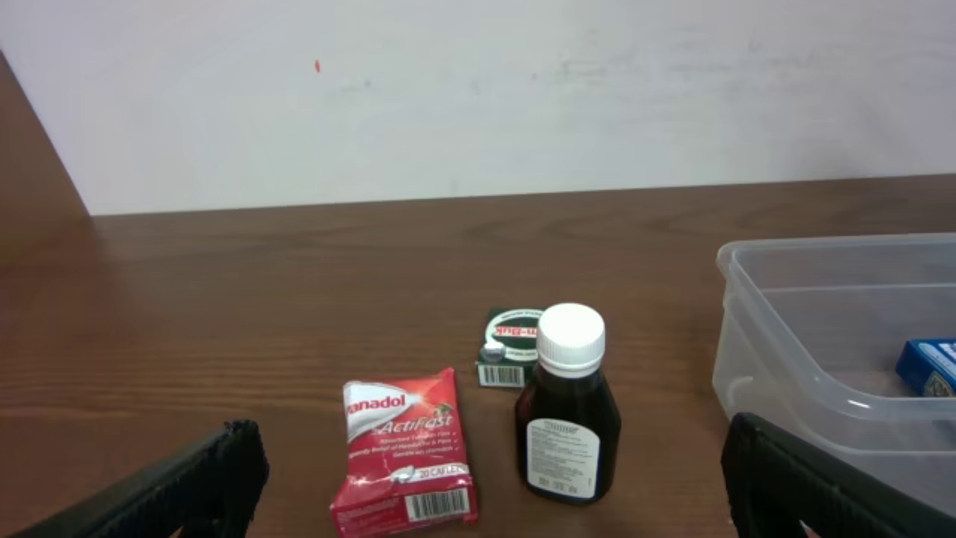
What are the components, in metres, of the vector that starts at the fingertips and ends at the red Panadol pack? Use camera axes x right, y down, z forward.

-0.036, 0.075, 0.142

